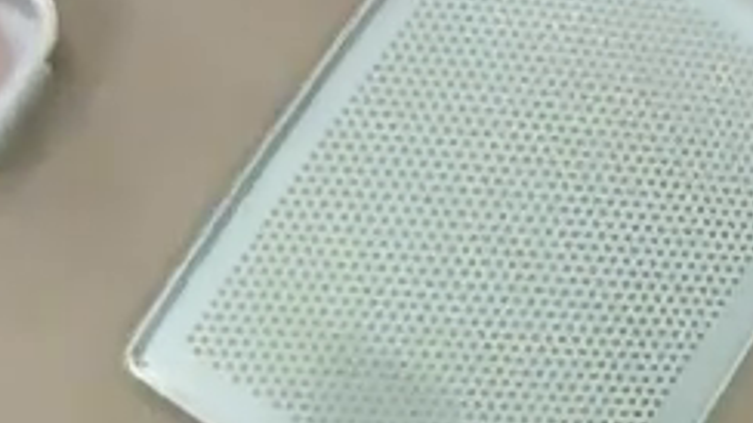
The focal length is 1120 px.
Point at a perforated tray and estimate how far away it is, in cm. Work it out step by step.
Position in the image: (492, 267)
Opposite edges: (306, 86), (729, 374)
Apparent size = sqrt((729 - 306)**2 + (374 - 86)**2) = 512 px
Physical size ~ 30.7 cm
Depth = focal length * physical size / apparent size = 1120 * 30.7 / 512 = 67.2 cm
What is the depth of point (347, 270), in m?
0.64
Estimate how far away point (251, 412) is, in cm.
63.3
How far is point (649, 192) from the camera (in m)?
0.67
